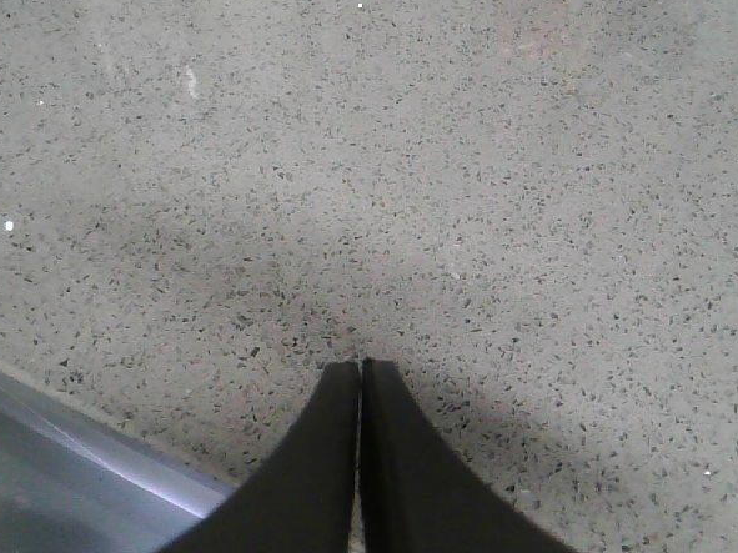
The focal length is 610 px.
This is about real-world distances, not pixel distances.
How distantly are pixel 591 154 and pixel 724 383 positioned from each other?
10.8 centimetres

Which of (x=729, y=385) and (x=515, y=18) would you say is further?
(x=515, y=18)

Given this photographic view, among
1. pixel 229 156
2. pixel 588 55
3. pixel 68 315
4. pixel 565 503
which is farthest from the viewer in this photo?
pixel 588 55

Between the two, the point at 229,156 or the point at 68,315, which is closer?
the point at 68,315

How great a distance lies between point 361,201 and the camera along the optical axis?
0.252 metres

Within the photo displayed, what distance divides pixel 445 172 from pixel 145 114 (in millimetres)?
133

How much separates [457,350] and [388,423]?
13.7cm

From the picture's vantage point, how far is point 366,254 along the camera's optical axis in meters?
0.240

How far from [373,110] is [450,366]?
0.125 metres

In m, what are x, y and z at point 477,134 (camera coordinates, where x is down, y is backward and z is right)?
(-0.063, -0.274, 0.048)

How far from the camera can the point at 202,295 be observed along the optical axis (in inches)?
8.92

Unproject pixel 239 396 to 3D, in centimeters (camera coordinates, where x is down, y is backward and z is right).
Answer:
(4.0, -20.9, -4.4)

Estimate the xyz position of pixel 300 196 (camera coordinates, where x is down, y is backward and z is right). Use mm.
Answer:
(-33, -251, -28)

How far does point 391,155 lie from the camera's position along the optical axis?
0.868ft

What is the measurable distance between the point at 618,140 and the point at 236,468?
0.693 feet

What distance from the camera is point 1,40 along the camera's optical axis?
28.3 cm

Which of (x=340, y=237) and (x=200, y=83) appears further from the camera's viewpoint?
(x=200, y=83)

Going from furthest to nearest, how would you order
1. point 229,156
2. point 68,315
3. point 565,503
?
point 229,156, point 68,315, point 565,503

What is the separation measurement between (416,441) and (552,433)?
0.463ft

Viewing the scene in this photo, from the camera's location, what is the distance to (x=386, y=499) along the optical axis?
71 millimetres

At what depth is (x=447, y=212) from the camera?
0.826 feet

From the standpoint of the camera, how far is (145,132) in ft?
0.857

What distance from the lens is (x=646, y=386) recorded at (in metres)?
0.220
